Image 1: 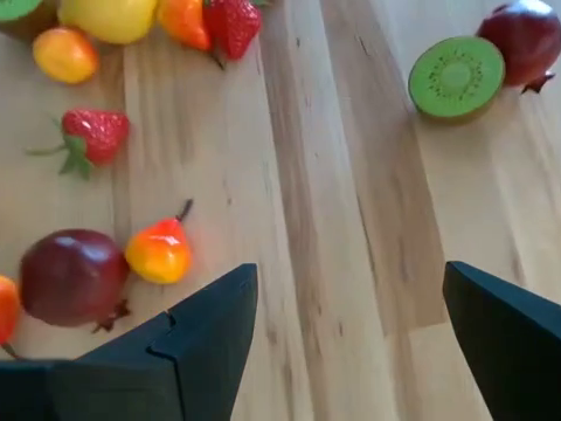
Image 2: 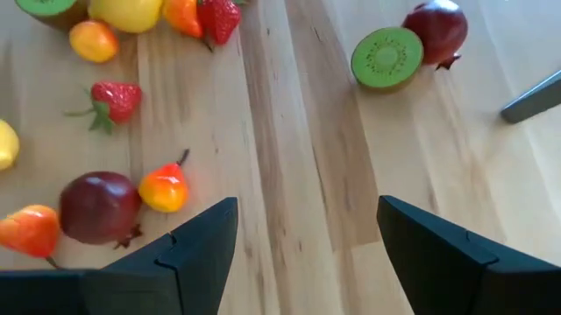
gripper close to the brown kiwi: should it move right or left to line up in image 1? left
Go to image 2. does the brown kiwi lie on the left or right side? left
